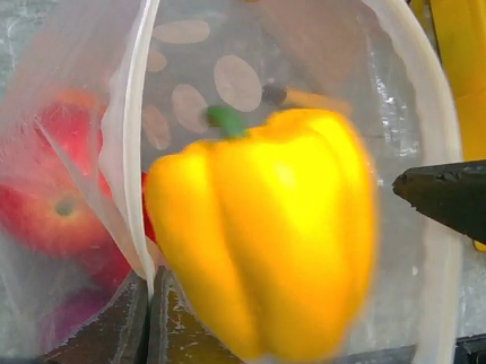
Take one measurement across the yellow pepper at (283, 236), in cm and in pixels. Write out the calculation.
Actual span ≈ 7.5 cm
Edge pixels: (157, 235), (377, 238)
Span in pixels = √((377 - 157)² + (238 - 235)²) = 220 px
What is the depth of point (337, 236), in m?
0.150
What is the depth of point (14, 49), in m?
0.347
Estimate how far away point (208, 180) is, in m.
0.155
